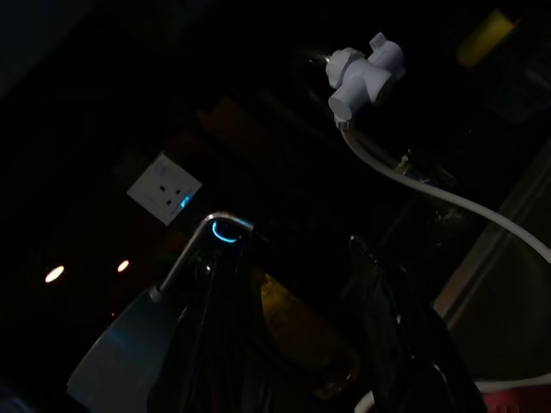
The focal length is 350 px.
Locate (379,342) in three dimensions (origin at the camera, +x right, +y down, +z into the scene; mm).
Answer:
(22, 29, 77)

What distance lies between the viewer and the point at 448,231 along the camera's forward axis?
18.57 inches

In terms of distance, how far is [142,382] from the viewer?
29.0cm

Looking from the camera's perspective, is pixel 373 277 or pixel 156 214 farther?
pixel 156 214

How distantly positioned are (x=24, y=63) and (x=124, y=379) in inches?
18.87

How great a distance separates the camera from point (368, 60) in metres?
0.313

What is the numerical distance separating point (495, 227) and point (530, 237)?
0.037 m

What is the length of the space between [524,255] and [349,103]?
28.6 centimetres

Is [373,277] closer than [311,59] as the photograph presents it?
Yes

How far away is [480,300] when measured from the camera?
39.4 cm

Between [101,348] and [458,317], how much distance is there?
14.48 inches

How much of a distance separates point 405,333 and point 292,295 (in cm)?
38.6

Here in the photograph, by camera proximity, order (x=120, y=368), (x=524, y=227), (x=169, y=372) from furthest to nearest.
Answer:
(x=524, y=227), (x=120, y=368), (x=169, y=372)

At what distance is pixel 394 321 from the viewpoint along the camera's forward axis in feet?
0.241

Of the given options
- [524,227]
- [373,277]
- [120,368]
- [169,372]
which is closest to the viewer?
[169,372]

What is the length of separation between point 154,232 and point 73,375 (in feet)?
0.750

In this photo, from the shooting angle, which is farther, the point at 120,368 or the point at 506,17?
the point at 506,17

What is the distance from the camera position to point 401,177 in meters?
0.408

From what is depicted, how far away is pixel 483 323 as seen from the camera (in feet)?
1.271

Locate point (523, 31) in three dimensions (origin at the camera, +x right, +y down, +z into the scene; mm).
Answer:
(340, -251, 479)

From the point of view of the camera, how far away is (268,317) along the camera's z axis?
454mm

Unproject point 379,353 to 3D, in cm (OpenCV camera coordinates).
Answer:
(2.2, 3.1, 7.6)

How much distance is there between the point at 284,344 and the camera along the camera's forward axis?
0.450 meters
